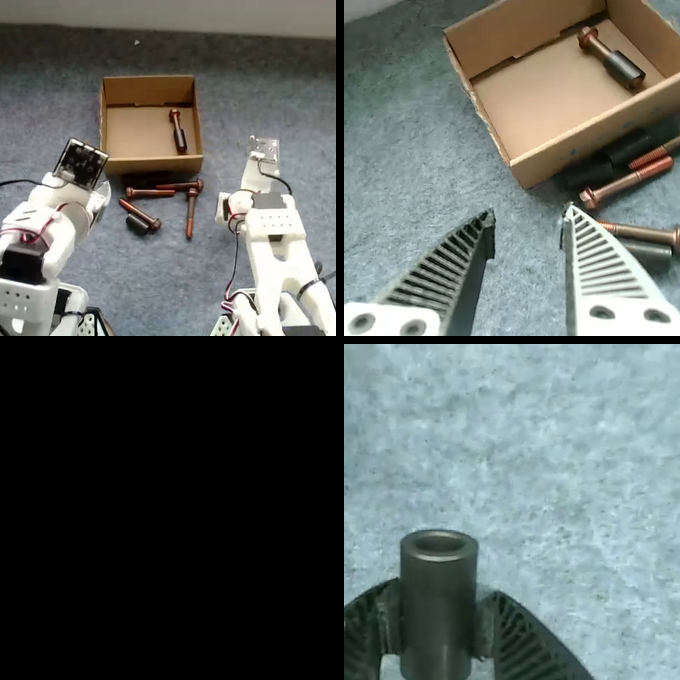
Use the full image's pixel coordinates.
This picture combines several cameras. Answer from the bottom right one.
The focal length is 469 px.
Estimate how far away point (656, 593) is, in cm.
14.0
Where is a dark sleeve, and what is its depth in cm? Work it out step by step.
Pixel: (439, 568)
Edge pixels: (400, 608), (474, 610)
Size in the image = sqrt((474 - 400)^2 + (610 - 608)^2) = 74 px
Real size ≈ 1.8 cm
Depth = focal length * real size / size in the image = 469 * 1.8 / 74 = 11.4 cm
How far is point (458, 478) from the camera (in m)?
0.14
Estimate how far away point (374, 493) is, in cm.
13.9
